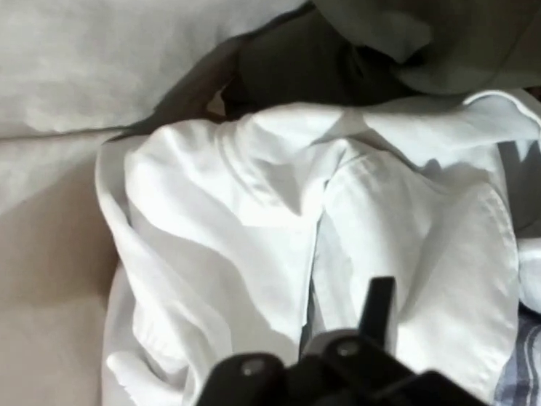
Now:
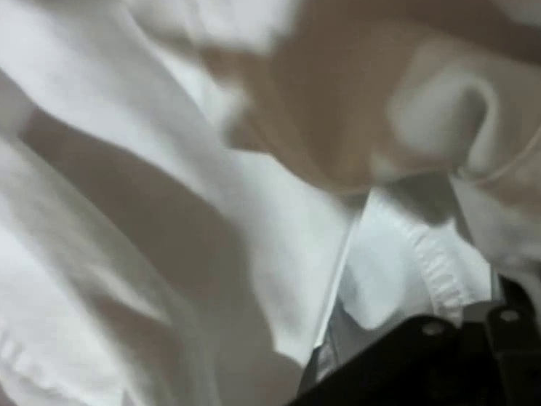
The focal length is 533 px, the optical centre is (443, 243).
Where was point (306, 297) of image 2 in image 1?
[292, 295]
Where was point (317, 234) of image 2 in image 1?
[297, 265]
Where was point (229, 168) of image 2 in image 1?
[256, 237]
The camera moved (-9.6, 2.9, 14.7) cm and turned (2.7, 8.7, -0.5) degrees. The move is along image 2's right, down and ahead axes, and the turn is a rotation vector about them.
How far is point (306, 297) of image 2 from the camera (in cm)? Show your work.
In image 1: (292, 295)
Lens distortion: small
With the camera's turn undone = (292, 295) rotated by (-2.7, -8.7, 0.5) degrees = (198, 323)
Shift in x = 198 - 306 = -108 px
Pixels from centre = 198 - 443 = -245 px
Depth = (focal length * move right - pixels from centre * move ahead) / shift = (533 * (-9.6) - (-245) * 14.7) / (-108) = (-5116.8 - (-3601.5)) / (-108) = -1515.3 / (-108) = 14.0 cm
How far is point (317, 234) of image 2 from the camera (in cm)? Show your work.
In image 1: (297, 265)
Lens distortion: small
With the camera's turn undone = (297, 265) rotated by (-2.7, -8.7, 0.5) degrees = (205, 291)
Shift in x = 205 - 317 = -112 px
Pixels from centre = 205 - 443 = -238 px
Depth = (focal length * move right - pixels from centre * move ahead) / shift = (533 * (-9.6) - (-238) * 14.7) / (-112) = (-5116.8 - (-3498.6)) / (-112) = -1618.2 / (-112) = 14.4 cm
